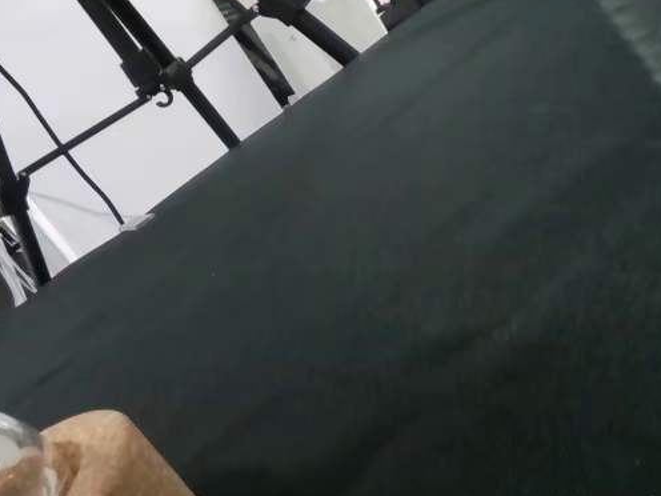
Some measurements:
Report the depth value at pixel (532, 316).
=> 17.8cm
Tell me how far into the scene pixel (115, 164) sits, measured from the camera.
=> 240.1cm
From where this photo was taken, how far away is pixel (637, 200)?
=> 19.7cm
Can you estimate how far pixel (41, 371) is from pixel (611, 42)?
=> 29.1cm
the camera and pixel (7, 207) less than 200cm apart?
=> yes
